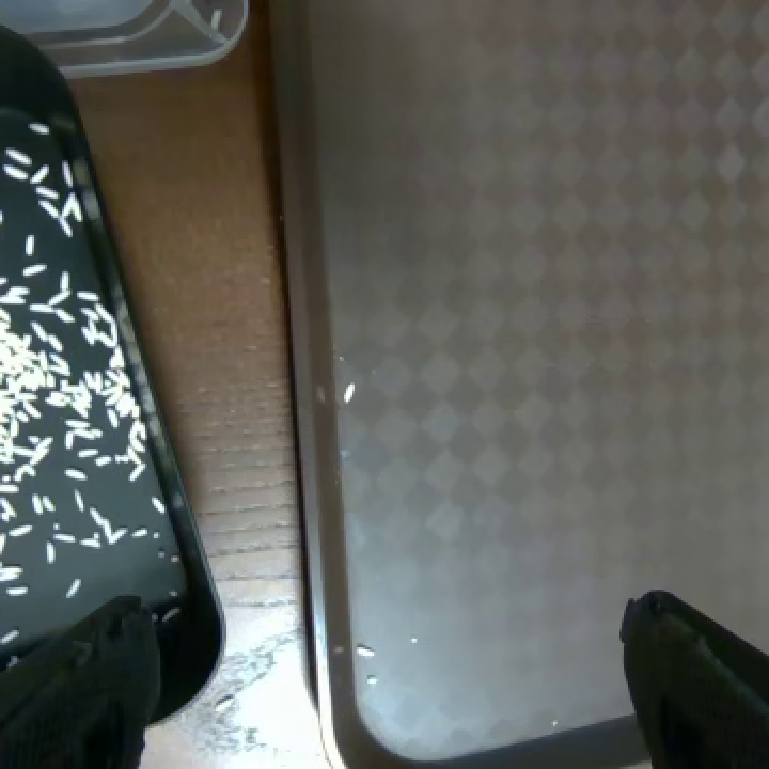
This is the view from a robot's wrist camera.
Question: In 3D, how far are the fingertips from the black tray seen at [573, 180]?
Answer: 7.9 inches

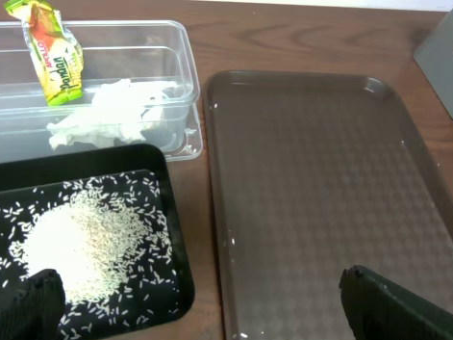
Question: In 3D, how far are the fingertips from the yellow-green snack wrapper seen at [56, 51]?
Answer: 14.3 inches

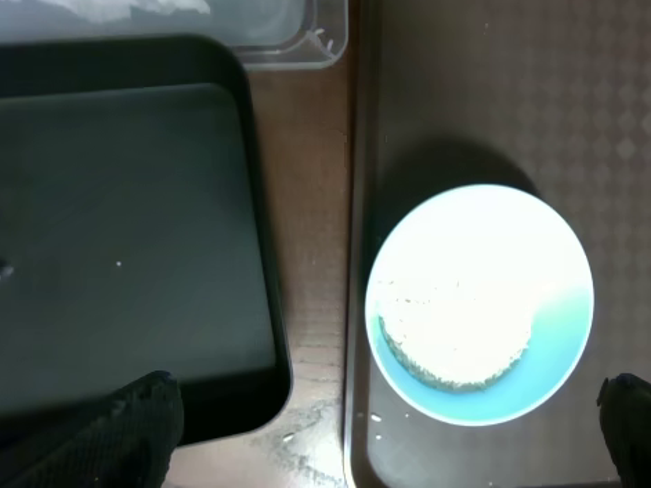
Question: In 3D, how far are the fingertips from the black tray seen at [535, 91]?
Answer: 9.4 inches

